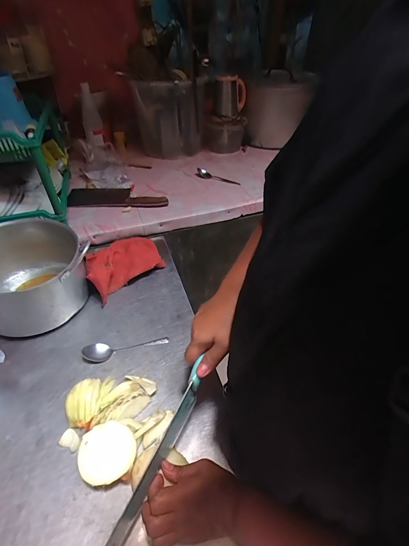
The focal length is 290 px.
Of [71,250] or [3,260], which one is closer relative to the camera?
[3,260]

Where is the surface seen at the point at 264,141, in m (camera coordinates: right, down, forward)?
(0.239, -0.528, 1.180)

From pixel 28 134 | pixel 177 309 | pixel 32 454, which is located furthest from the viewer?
pixel 28 134

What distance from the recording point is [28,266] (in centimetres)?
69.9

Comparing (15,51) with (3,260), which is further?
(15,51)

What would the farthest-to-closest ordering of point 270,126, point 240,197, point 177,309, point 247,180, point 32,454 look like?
1. point 270,126
2. point 247,180
3. point 240,197
4. point 177,309
5. point 32,454

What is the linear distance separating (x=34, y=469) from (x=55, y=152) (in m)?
0.940

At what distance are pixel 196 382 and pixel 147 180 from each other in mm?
793

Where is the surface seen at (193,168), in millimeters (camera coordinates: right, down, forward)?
(-39, -382, 1073)

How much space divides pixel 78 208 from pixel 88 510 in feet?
2.431

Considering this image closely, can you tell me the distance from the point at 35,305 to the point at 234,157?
3.069ft

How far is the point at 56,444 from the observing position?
0.442m

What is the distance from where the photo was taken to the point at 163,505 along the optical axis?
33.2 centimetres

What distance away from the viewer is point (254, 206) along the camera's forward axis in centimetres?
89.9

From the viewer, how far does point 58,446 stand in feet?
1.446

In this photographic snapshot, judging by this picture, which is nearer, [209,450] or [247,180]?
[209,450]

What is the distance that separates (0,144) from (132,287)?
407mm

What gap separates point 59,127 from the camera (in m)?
1.187

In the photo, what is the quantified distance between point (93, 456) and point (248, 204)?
728mm

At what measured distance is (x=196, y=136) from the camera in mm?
1124

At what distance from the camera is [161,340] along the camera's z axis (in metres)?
0.574

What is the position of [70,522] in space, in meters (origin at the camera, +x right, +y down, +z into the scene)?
(-0.172, 0.319, 0.377)

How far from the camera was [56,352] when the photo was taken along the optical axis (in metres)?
0.558
